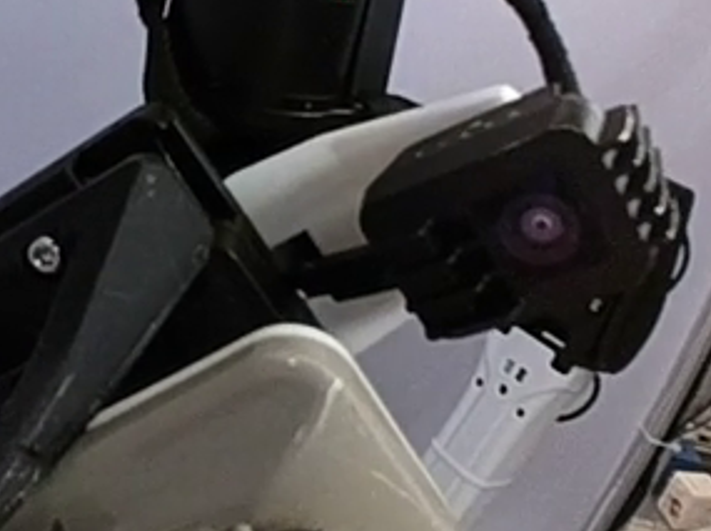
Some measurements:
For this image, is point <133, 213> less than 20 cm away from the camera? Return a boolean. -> True
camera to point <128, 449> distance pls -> 10.8 cm
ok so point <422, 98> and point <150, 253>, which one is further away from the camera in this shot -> Point <422, 98>
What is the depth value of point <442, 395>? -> 75.2 cm
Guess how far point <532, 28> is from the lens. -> 18.1 cm
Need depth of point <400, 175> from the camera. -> 15.9 cm
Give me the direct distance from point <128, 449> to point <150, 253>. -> 4.2 cm
